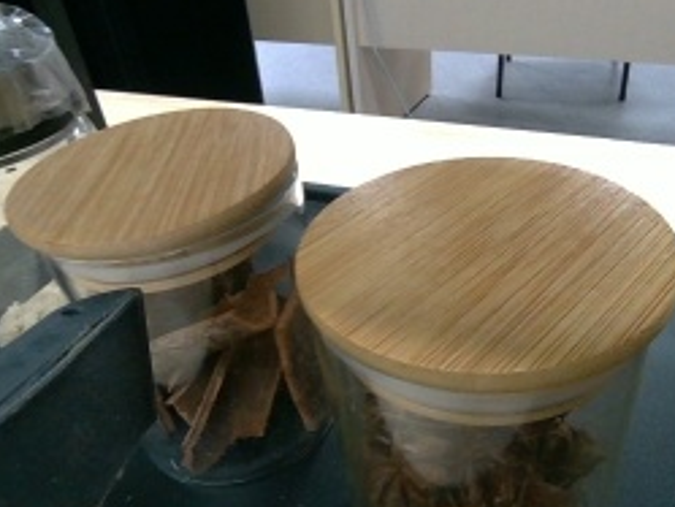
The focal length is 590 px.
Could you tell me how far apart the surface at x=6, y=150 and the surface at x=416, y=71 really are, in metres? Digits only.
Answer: 1.998
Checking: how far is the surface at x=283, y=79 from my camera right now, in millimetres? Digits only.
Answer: 2364
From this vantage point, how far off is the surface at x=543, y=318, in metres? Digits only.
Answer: 0.087
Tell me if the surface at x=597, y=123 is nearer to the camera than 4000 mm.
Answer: Yes.
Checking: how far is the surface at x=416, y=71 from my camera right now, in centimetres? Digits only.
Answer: 203.4
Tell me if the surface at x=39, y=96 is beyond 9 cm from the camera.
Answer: Yes.
